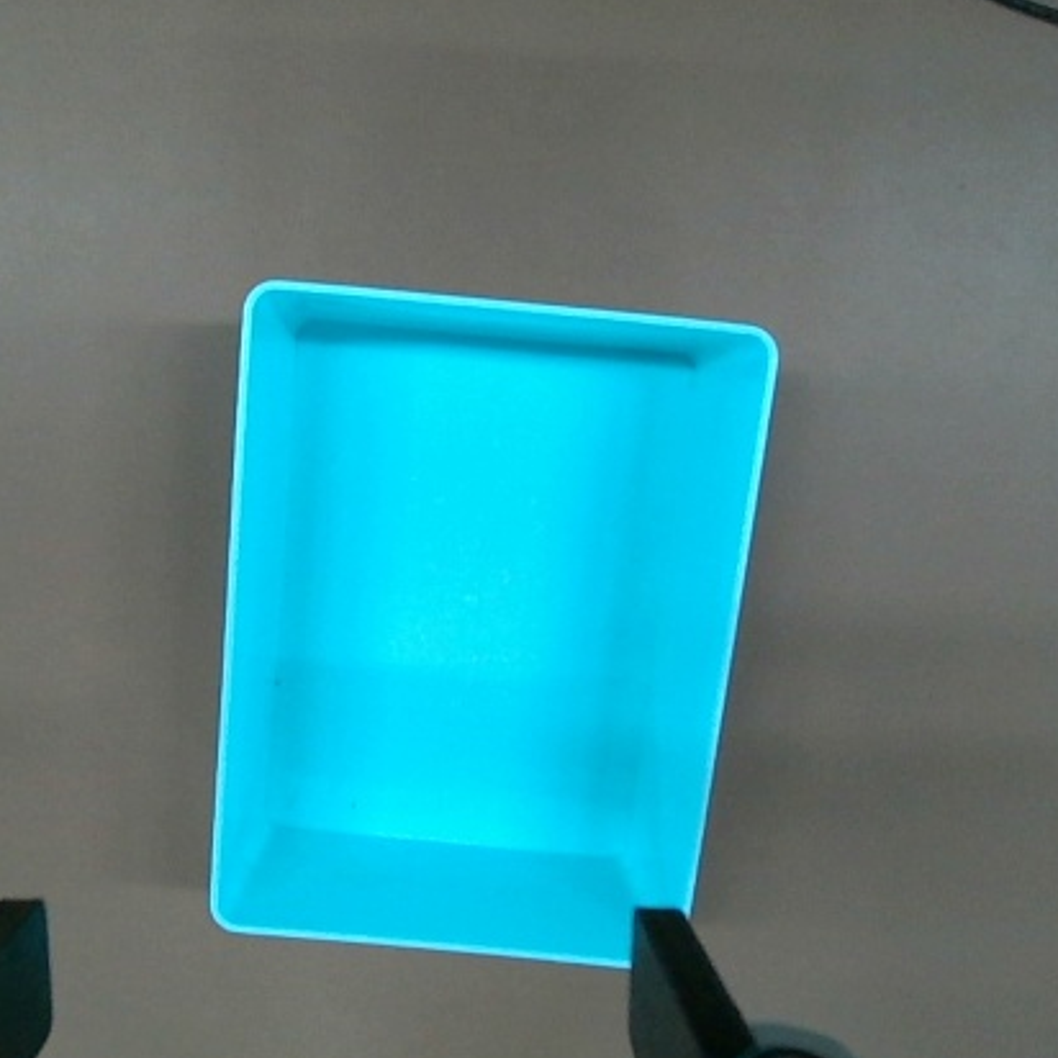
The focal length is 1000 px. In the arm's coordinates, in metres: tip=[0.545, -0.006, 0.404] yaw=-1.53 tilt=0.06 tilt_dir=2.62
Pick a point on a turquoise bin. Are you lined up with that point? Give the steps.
Turquoise bin: at (496, 496)
Where the gripper would land: (409, 556)
Error right in the picture ~ 0.048 m
Error up in the picture ~ 0.034 m
Picture right, in the arm's axes = (cos(yaw), sin(yaw)) = (cos(-1.53), sin(-1.53)) = (0.041, -0.999)
Picture up, in the arm's axes = (-sin(yaw), cos(yaw)) = (0.999, 0.041)
Move = error right * picture right + error up * picture up = 0.048 * (0.041, -0.999) + 0.034 * (0.999, 0.041) = (0.036, -0.047) m
Target = tip + move = (0.545, -0.006) + (0.036, -0.047) = (0.581, -0.053) m
Distance to move = sqrt(0.036**2 + (-0.047)**2) = 0.059 m
Lined up (within 0.02 m)? 0.059 >= 0.02, so no
